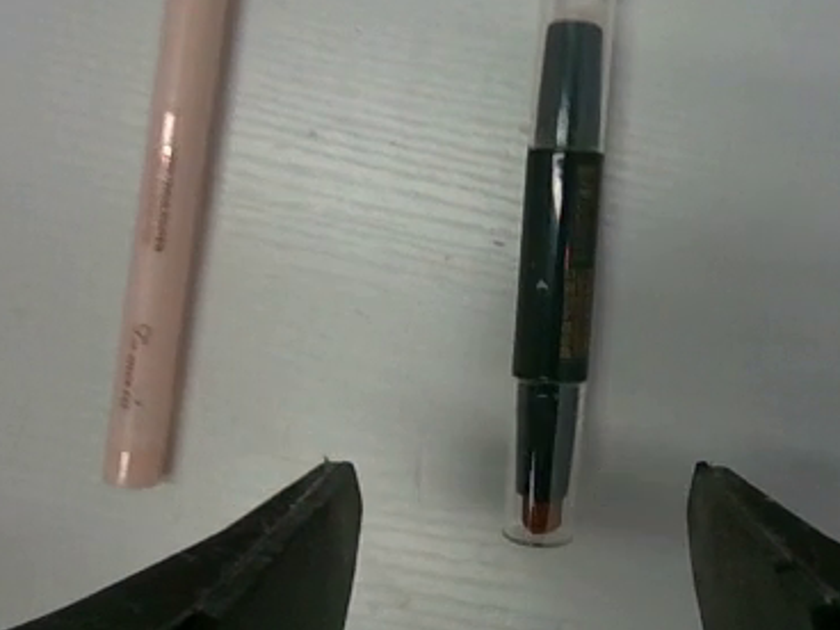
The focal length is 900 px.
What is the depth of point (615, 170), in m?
0.20
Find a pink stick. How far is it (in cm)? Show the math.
Position in the image: (170, 190)
Edges: (141, 193), (205, 202)
Apparent span = √((205 − 141)² + (202 − 193)²) = 65 px
Physical span ≈ 1.4 cm
Distance from the camera = focal length × physical span / apparent span = 900 × 1.4 / 65 = 19.4 cm
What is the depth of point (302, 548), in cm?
11.2
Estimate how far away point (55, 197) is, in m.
0.21
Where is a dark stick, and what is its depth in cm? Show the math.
Position in the image: (558, 247)
Edges: (521, 251), (596, 257)
Apparent span = √((596 − 521)² + (257 − 251)²) = 75 px
Physical span ≈ 1.6 cm
Distance from the camera = focal length × physical span / apparent span = 900 × 1.6 / 75 = 19.2 cm
